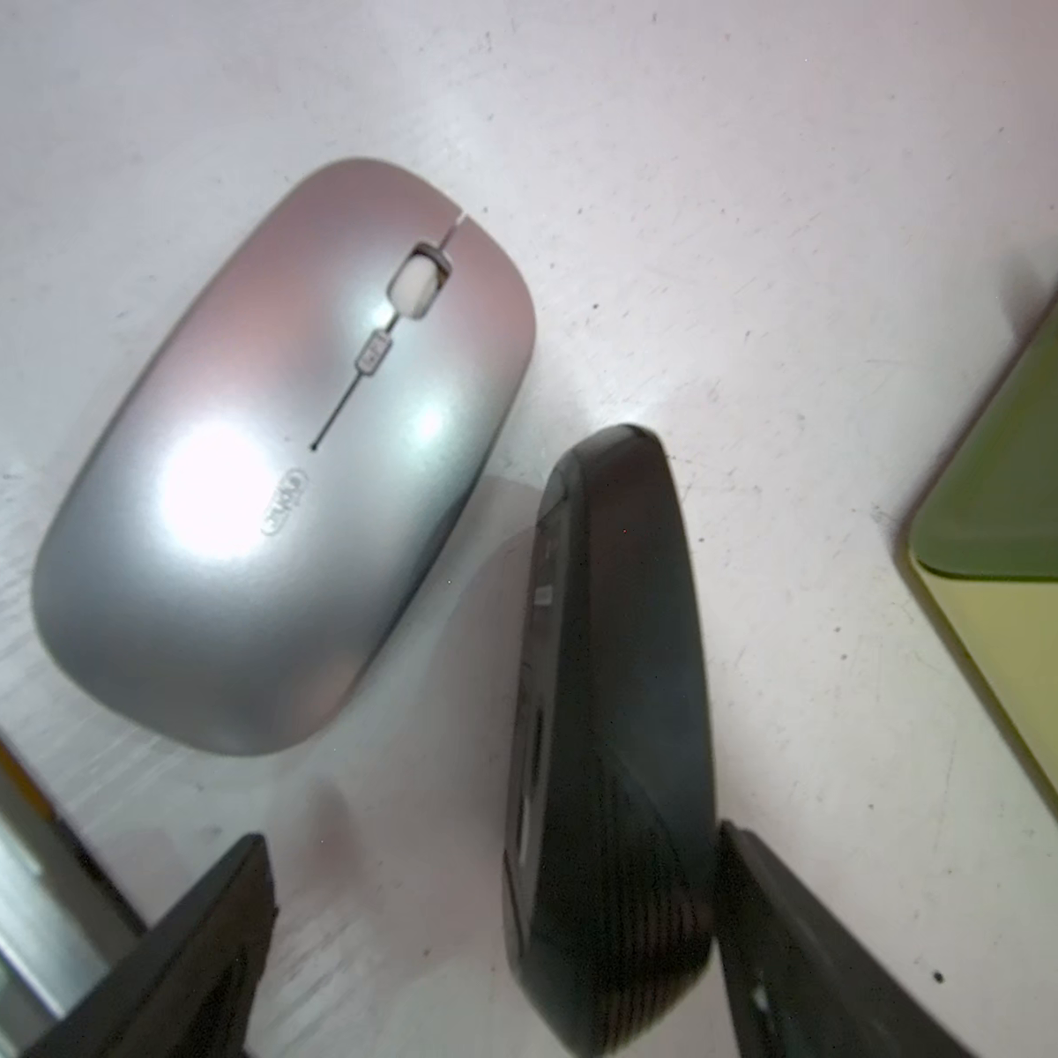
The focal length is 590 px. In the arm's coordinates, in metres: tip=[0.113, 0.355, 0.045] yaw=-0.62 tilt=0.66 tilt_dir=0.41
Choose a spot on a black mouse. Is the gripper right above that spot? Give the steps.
Black mouse: pixel (611, 732)
Spot straight below the gripper: (507, 866)
Error right in the image ≈ 0.005 m
Error up in the image ≈ 0.023 m
Image right, in the arm's axes = (cos(yaw), sin(yaw)) = (cos(-0.62), sin(-0.62)) = (0.814, -0.581)
Image up, in the arm's axes = (-sin(yaw), cos(yaw)) = (0.581, 0.814)
Move = error right * image right + error up * image up = 0.005 * (0.814, -0.581) + 0.023 * (0.581, 0.814) = (0.017, 0.016) m
Target = tip + move = (0.113, 0.355) + (0.017, 0.016) = (0.130, 0.371) m
Distance to move = sqrt(0.017^2 + 0.016^2) = 0.023 m
Lined up (within 0.02 m)? 0.023 >= 0.02, so no
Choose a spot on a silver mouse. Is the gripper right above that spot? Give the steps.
Silver mouse: pixel (289, 459)
Spot straight below the gripper: (507, 866)
Error right in the image ≈ -0.035 m
Error up in the image ≈ 0.061 m
Image right, in the arm's axes = (cos(yaw), sin(yaw)) = (cos(-0.62), sin(-0.62)) = (0.814, -0.581)
Image up, in the arm's axes = (-sin(yaw), cos(yaw)) = (0.581, 0.814)
Move = error right * image right + error up * image up = -0.035 * (0.814, -0.581) + 0.061 * (0.581, 0.814) = (0.007, 0.070) m
Target = tip + move = (0.113, 0.355) + (0.007, 0.070) = (0.120, 0.425) m
Distance to move = sqrt(0.007^2 + 0.070^2) = 0.070 m
Lined up (within 0.02 m)? 0.070 >= 0.02, so no
